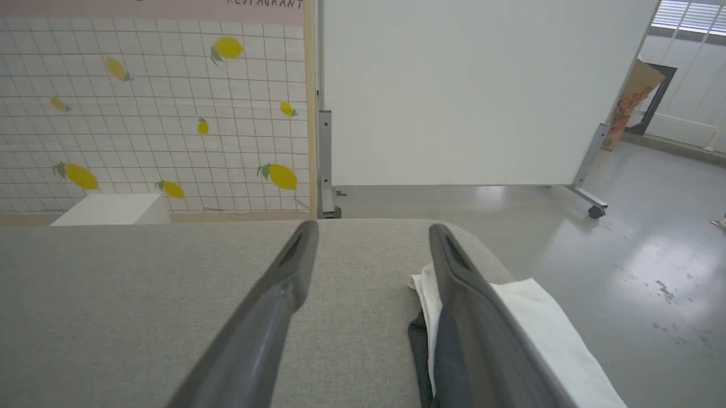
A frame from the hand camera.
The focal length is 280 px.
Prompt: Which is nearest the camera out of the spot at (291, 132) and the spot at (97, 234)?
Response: spot at (97, 234)

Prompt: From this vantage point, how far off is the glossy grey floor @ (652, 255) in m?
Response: 0.96

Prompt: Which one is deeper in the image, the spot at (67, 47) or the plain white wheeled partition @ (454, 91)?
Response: plain white wheeled partition @ (454, 91)

